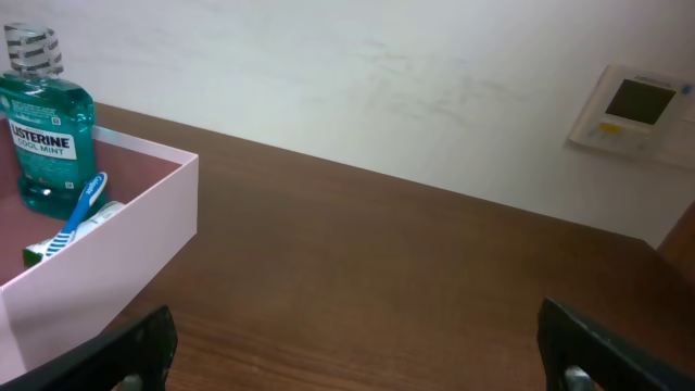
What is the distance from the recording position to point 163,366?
3.34 inches

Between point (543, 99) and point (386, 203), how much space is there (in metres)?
0.297

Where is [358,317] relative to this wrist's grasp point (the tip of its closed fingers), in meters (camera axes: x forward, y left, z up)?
(0.229, -0.014, -0.079)

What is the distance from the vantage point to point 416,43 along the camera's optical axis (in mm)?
530

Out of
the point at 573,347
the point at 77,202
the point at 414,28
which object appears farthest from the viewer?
the point at 414,28

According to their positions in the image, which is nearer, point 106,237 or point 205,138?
point 106,237

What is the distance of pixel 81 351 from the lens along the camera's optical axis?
6.5cm

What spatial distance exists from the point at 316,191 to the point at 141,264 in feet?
0.872

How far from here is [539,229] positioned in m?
0.577

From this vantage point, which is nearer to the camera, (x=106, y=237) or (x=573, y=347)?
(x=573, y=347)

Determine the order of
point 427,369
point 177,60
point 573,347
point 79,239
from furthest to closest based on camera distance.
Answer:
point 177,60, point 427,369, point 79,239, point 573,347

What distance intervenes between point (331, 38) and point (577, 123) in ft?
1.342

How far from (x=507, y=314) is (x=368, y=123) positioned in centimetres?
35.4

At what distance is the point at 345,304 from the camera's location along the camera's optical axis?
0.335m

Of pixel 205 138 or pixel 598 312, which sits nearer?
pixel 598 312

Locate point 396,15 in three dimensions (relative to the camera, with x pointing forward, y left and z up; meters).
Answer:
(0.515, -0.077, 0.262)

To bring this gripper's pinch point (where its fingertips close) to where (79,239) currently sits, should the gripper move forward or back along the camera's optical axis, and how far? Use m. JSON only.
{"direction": "forward", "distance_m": 0.118}

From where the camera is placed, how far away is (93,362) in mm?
64

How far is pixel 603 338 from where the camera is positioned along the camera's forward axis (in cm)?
6.8

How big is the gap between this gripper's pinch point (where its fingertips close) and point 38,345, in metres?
0.218

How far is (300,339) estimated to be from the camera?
0.289m

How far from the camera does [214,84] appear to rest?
587 millimetres

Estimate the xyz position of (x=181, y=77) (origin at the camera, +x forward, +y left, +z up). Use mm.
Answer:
(588, 273, 195)

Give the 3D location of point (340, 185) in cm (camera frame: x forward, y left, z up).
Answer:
(55.1, 0.6, 1.4)

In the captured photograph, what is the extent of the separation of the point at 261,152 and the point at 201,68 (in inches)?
6.65

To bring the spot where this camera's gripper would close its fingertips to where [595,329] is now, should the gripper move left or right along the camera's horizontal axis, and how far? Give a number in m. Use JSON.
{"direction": "right", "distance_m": 0.052}

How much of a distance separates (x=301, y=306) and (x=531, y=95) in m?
0.475
